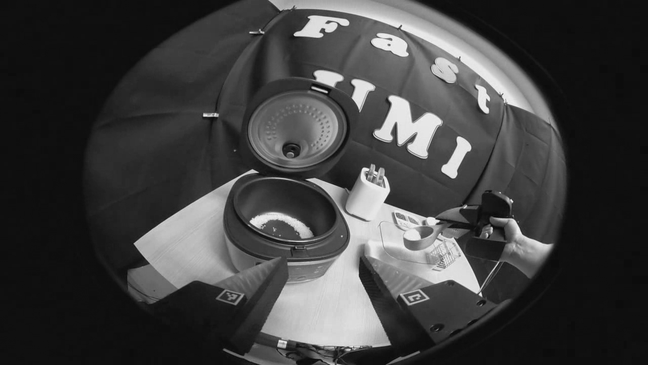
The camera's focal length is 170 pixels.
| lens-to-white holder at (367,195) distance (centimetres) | 55.3 |
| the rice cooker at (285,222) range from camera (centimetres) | 37.1 |
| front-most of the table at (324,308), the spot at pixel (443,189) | table at (324,308) |
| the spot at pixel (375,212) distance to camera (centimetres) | 58.1 |
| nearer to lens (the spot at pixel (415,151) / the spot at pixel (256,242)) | spot at pixel (256,242) |
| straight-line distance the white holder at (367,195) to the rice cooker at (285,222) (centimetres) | 31.2 |
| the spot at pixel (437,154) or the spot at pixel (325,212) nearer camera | spot at pixel (325,212) |
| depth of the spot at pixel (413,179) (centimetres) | 83.2 |
